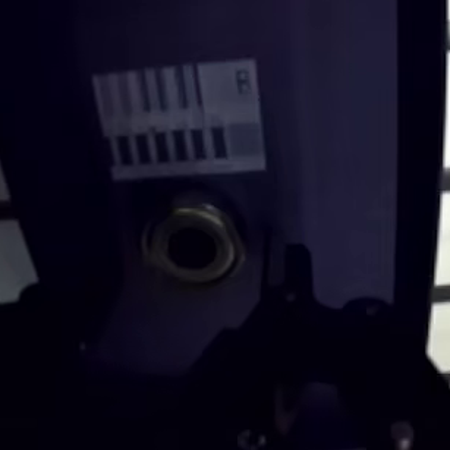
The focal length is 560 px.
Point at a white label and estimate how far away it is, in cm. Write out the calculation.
Position in the image: (178, 110)
Opposite edges: (102, 126), (260, 114)
Apparent size = √((260 - 102)² + (126 - 114)²) = 158 px
Physical size ≈ 5.0 cm
Depth = focal length × physical size / apparent size = 560 × 5.0 / 158 = 17.7 cm
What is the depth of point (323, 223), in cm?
18.6
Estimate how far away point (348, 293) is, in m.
0.200
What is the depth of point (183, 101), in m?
0.165
